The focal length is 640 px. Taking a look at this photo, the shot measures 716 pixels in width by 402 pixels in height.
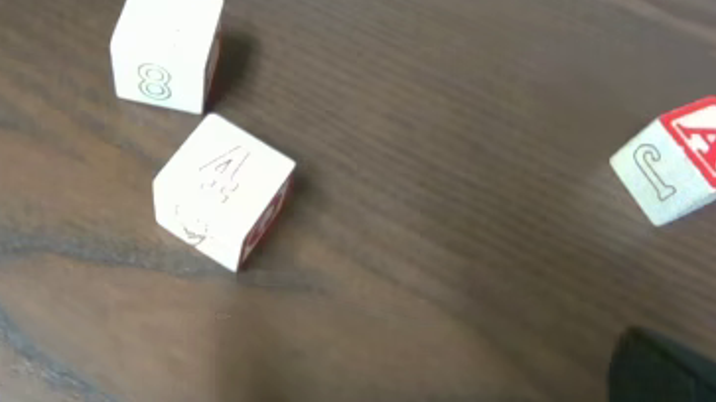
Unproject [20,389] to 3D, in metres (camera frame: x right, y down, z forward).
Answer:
(-0.091, 0.051, 0.167)

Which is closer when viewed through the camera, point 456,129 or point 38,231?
point 38,231

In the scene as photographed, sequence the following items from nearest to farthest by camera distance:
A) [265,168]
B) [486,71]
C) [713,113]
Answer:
[265,168], [713,113], [486,71]

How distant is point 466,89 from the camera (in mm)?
248

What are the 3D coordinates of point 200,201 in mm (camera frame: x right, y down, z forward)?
(-43, 0, 169)

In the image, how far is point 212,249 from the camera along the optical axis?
18.8 centimetres

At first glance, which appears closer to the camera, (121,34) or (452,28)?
(121,34)

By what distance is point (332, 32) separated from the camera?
9.65 inches

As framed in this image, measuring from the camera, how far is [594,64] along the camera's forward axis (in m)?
0.270

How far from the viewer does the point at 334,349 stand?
19.3cm

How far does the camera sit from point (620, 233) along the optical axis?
0.772 ft

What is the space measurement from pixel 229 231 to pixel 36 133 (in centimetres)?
8.2

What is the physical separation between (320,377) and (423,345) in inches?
1.30

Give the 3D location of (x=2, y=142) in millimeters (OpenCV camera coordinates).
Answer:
(-115, -18, 194)

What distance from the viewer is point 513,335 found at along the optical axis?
20.9 centimetres

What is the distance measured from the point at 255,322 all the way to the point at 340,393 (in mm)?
32

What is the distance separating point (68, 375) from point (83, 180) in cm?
6.0

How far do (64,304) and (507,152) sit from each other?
0.159 m

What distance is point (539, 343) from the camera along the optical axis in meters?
0.210

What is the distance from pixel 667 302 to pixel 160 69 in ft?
0.601

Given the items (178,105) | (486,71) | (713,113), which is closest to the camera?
(178,105)

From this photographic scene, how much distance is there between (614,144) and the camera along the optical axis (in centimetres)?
25.3
